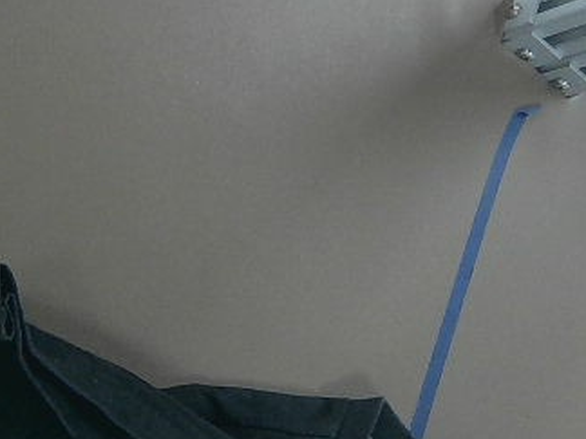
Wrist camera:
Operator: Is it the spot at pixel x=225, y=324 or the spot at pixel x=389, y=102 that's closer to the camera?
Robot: Pretty sure it's the spot at pixel x=225, y=324.
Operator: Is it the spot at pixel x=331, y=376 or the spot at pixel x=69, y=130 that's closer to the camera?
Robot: Pretty sure it's the spot at pixel x=69, y=130.
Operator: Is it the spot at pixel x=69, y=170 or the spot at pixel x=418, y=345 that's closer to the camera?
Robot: Pretty sure it's the spot at pixel x=69, y=170.
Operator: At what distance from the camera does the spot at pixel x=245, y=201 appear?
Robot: Close to 38.7 centimetres.
